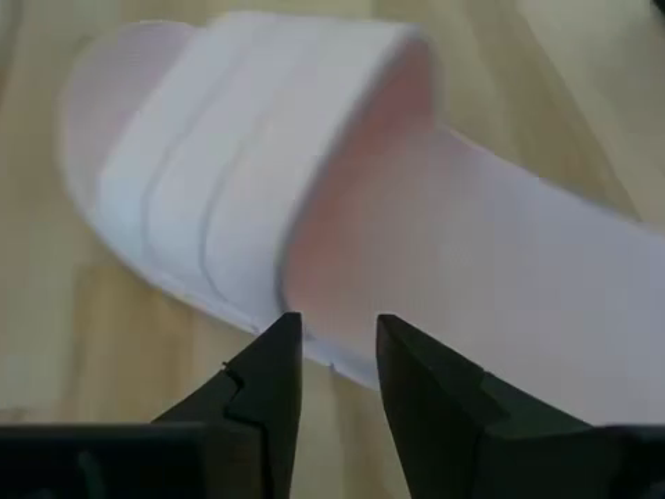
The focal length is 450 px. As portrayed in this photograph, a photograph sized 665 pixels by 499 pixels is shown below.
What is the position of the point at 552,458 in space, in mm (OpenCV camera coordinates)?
(21, 20, 45)

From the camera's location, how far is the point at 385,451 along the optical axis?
0.149m

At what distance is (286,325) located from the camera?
0.313ft

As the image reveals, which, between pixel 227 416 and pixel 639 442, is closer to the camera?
pixel 639 442

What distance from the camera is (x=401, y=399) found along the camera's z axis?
8.6cm

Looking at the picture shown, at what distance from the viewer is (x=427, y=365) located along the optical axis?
7.7 centimetres

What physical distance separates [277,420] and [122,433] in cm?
3.6

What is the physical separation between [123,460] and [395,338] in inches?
2.49

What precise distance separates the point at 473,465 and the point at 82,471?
1.89 inches

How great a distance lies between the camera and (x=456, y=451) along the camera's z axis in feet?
0.212

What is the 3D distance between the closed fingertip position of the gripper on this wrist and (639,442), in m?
0.077

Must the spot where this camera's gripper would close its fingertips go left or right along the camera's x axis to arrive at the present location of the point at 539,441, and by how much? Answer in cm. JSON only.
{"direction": "right", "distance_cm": 1.9}

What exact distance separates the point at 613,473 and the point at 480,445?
0.071ft

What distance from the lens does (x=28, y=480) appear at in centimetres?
3.4

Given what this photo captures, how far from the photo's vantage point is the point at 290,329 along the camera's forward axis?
94 millimetres

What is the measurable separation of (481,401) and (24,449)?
0.183 feet

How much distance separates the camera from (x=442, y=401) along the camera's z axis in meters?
0.069

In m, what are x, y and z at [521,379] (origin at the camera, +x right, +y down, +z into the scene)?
(0.068, 0.047, 0.166)

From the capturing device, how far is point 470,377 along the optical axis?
7.3cm

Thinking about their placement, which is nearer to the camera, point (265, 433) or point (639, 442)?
point (639, 442)

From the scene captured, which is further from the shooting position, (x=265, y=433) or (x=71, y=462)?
(x=265, y=433)

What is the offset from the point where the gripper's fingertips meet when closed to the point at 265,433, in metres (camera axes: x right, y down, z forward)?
(-0.011, 0.004, -0.052)

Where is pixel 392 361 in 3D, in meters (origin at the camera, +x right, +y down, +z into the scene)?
(0.012, 0.022, 0.090)
